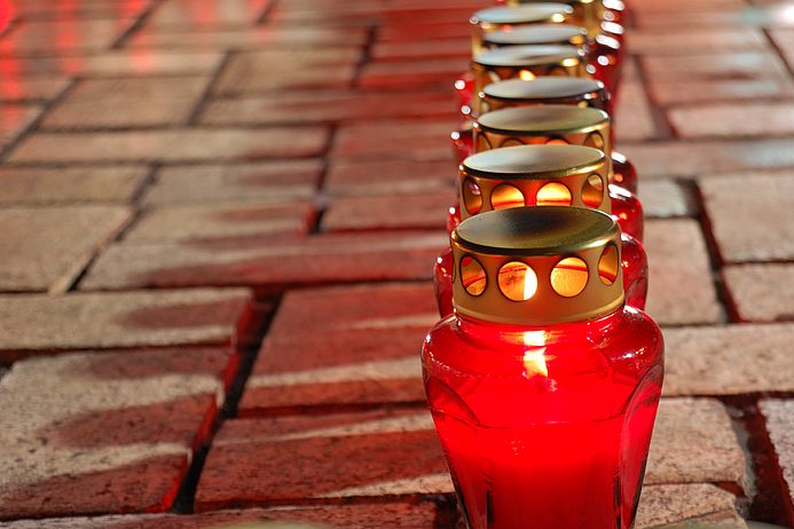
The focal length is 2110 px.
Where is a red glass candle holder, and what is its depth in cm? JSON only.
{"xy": [540, 402], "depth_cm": 73.5}
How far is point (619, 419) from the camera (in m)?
0.748
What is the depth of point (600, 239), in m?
0.706
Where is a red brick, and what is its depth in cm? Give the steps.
Pixel: (270, 261)
Edges: (88, 271), (442, 247)
Apparent size = sqrt((442 - 88)**2 + (271 - 247)**2) = 355 px
Actual size ~ 22.9 cm
Depth = focal length * actual size / apparent size = 2110 * 22.9 / 355 = 136.1 cm
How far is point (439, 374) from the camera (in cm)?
74.9
